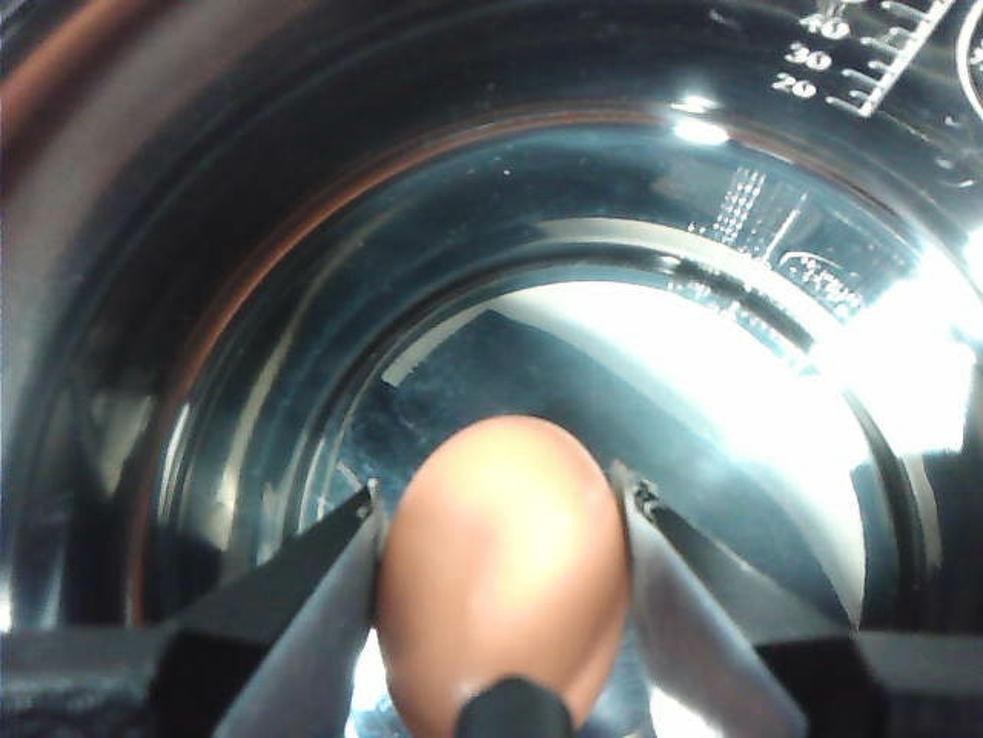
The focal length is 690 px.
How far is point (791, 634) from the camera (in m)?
0.081
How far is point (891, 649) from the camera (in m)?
0.063
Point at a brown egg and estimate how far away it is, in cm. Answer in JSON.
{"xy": [503, 577], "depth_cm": 10.0}
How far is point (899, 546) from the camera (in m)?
0.156
